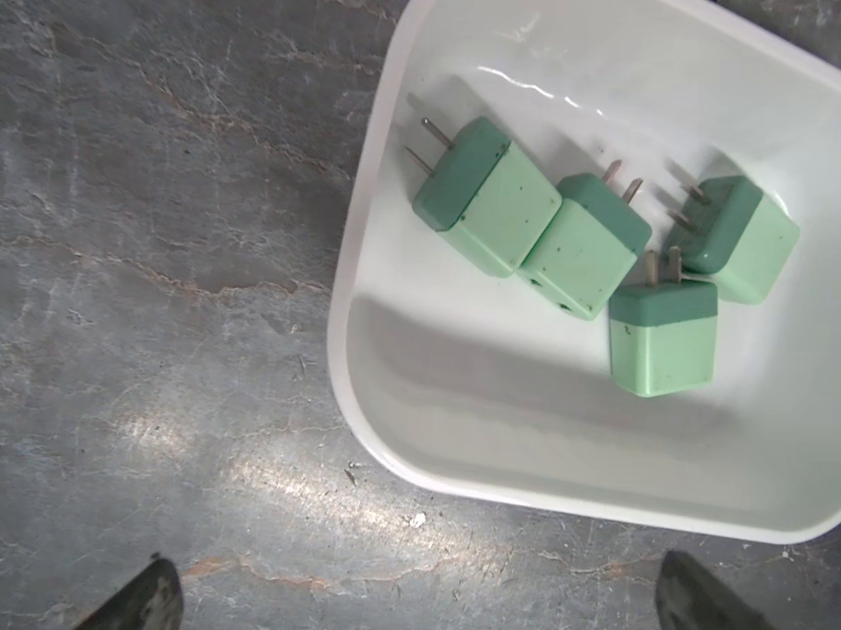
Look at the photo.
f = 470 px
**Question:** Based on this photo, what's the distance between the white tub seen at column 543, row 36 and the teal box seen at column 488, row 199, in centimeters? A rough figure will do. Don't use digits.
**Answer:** Six centimetres

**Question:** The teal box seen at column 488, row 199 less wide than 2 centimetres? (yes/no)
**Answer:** No

